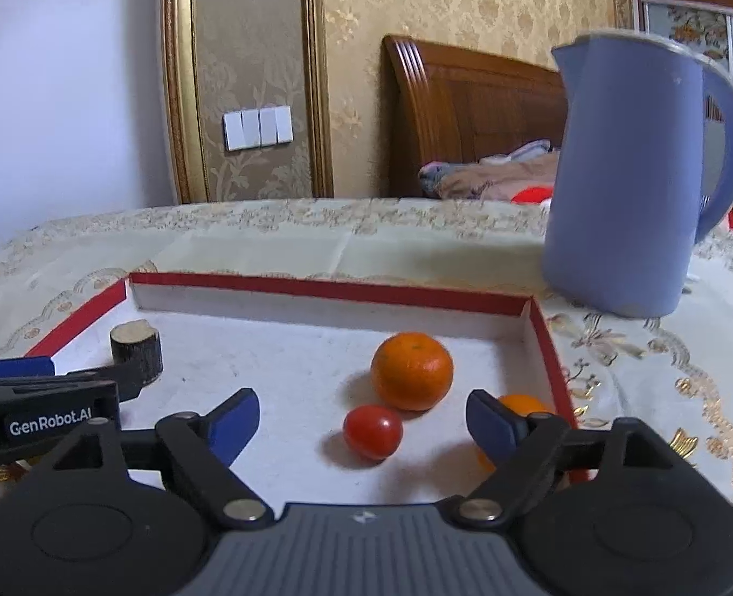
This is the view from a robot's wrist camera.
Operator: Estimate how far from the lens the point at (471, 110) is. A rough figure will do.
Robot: 119 cm
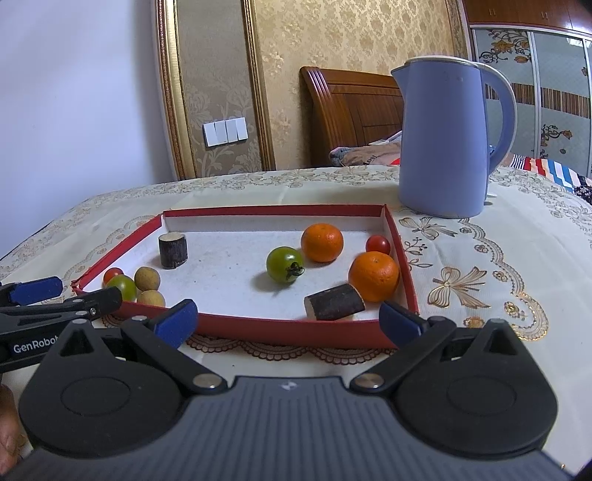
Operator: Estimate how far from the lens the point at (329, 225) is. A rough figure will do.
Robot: 28 cm
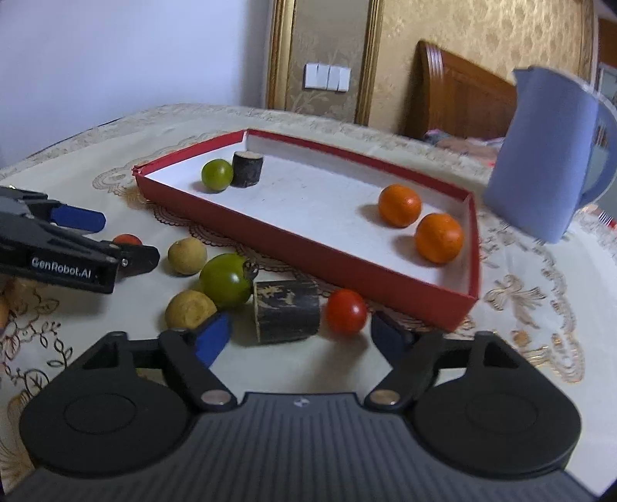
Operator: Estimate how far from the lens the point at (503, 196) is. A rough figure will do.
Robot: 32 cm
